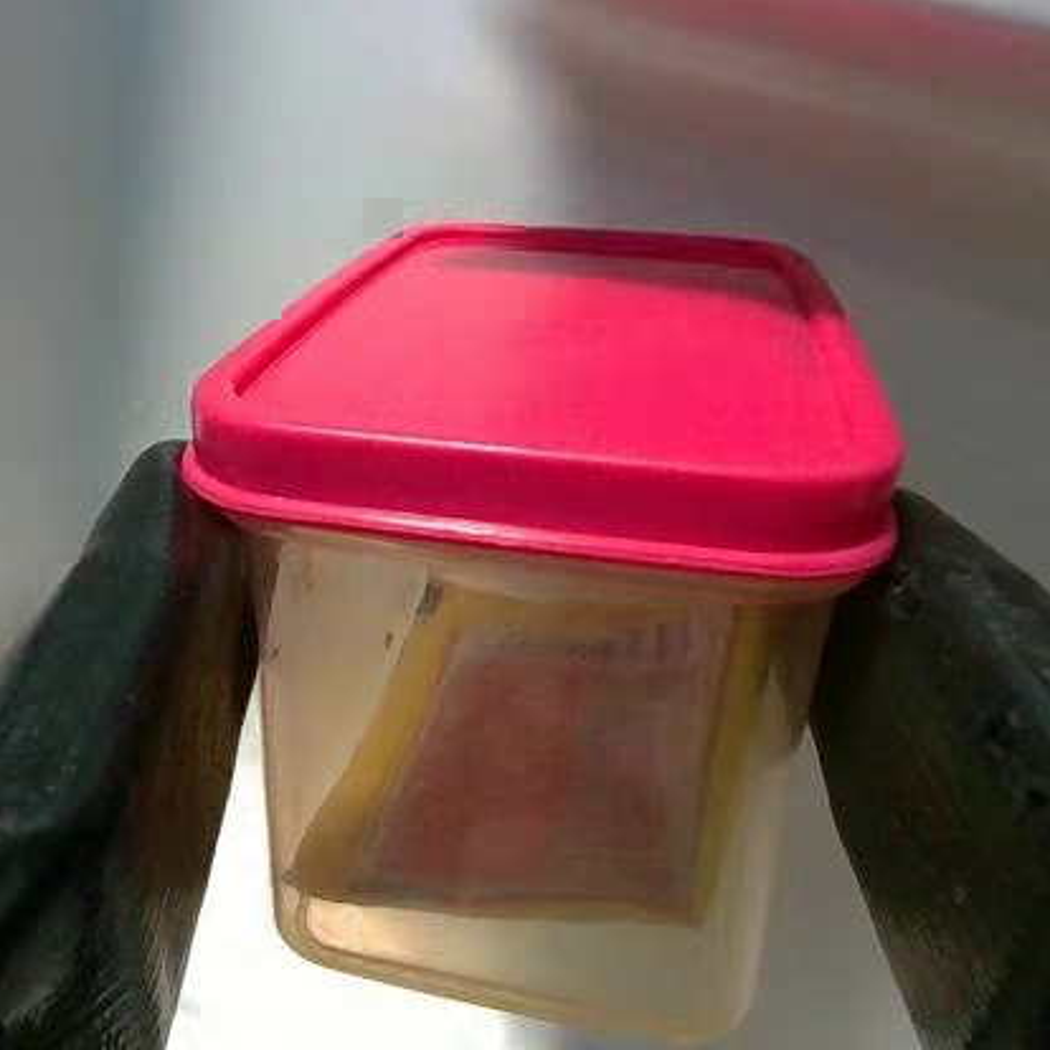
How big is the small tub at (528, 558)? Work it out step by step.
Physical size: about 9.0 cm
Endpoints: (456, 994), (583, 231)
Size in the image = sqrt((583 - 456)^2 + (994 - 231)^2) = 773 px
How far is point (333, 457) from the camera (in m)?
0.077
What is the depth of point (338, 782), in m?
0.099
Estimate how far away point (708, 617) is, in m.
0.078
